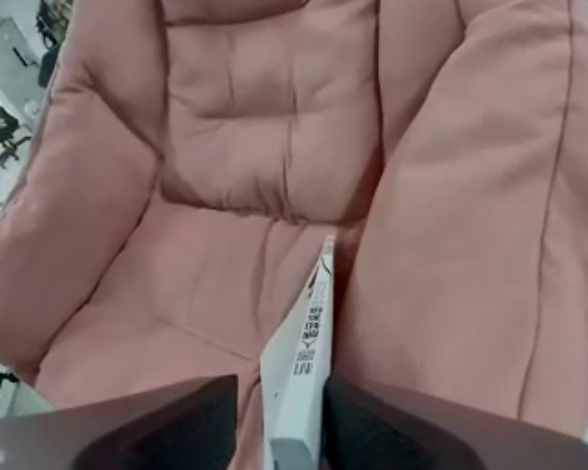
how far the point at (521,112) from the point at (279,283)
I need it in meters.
0.28 meters
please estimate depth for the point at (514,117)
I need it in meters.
0.12 meters
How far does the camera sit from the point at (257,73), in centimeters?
34 centimeters
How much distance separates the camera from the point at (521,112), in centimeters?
12 centimeters
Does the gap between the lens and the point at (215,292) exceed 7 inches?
Yes
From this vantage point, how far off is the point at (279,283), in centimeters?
33 centimeters
